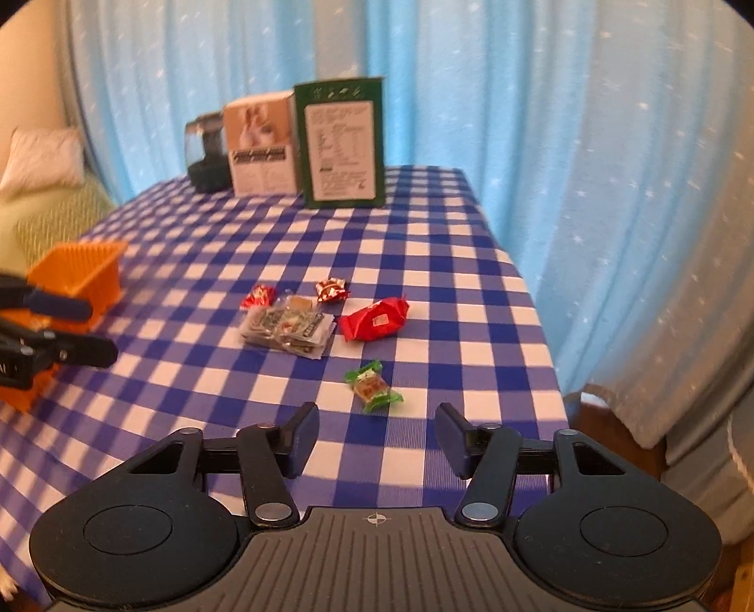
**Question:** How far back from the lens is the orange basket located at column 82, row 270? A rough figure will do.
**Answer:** About 39 centimetres.

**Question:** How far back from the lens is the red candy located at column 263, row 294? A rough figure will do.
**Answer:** About 34 centimetres.

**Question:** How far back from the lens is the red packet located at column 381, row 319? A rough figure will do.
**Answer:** About 30 centimetres.

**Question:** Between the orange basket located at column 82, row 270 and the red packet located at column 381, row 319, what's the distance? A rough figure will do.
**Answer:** About 46 centimetres.

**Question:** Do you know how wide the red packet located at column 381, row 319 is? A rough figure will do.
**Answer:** About 3 centimetres.

